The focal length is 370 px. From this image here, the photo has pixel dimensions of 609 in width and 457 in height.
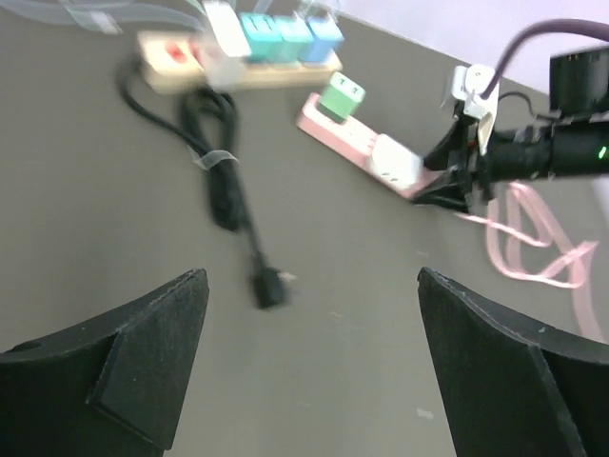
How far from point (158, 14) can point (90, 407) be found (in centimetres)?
48.4

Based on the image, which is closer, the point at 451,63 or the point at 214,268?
the point at 214,268

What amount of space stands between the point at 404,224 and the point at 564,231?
1.167 ft

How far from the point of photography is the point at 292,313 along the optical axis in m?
0.369

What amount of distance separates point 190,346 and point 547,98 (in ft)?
3.045

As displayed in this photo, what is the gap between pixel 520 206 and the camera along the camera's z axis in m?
0.607

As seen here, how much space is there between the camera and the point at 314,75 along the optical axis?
1.620 ft

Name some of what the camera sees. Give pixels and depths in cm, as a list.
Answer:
- strip [333,133]: 45.2 cm

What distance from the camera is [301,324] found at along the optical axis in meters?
0.370

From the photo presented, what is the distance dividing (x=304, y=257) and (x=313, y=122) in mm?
167

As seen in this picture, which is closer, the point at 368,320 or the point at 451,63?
the point at 368,320

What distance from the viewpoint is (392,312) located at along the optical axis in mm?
422

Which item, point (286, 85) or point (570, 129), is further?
point (286, 85)

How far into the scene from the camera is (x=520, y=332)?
0.082m

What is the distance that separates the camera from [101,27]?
1.299ft

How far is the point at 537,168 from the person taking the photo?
36.8cm

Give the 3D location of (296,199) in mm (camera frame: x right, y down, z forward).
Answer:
(-15, -34, 421)

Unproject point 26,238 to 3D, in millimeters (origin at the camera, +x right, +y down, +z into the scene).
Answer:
(-227, 7, 295)
